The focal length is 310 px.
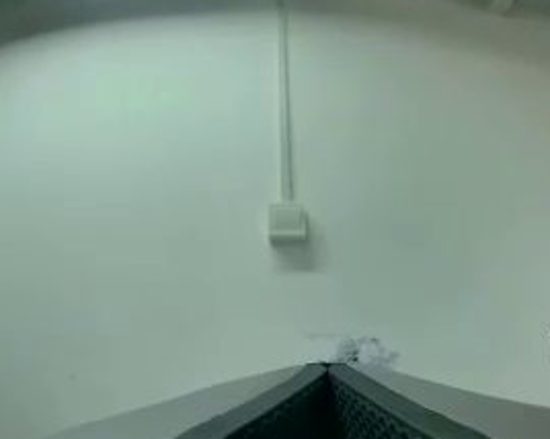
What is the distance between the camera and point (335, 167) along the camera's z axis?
804mm

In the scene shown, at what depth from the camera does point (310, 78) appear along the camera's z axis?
910 mm

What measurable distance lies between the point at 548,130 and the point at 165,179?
1.30 meters

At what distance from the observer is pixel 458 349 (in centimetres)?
62.7

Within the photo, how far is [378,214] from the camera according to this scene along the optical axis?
0.75 m

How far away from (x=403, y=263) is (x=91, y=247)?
2.542 ft

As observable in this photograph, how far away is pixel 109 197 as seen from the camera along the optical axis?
787mm

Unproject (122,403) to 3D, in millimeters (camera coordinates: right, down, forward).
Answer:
(-350, 405, 619)

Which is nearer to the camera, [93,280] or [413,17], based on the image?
[93,280]

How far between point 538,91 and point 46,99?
1.83 metres

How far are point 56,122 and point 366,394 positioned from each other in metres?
1.13

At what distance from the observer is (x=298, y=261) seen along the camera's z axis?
2.363 feet

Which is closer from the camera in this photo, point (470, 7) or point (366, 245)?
point (366, 245)

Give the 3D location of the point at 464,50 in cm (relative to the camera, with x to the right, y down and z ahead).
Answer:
(72.5, -67.3, 97.4)

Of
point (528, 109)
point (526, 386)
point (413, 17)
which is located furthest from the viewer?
point (413, 17)

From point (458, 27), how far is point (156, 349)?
1544 mm

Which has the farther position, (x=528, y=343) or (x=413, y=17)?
(x=413, y=17)

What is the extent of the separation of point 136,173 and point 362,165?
1.987ft

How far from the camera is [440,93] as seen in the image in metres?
0.89

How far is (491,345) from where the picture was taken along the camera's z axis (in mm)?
622

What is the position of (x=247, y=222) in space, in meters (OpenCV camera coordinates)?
(-0.068, 0.008, 0.756)

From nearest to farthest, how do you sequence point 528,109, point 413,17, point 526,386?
point 526,386 < point 528,109 < point 413,17

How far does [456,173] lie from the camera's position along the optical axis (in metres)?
0.79
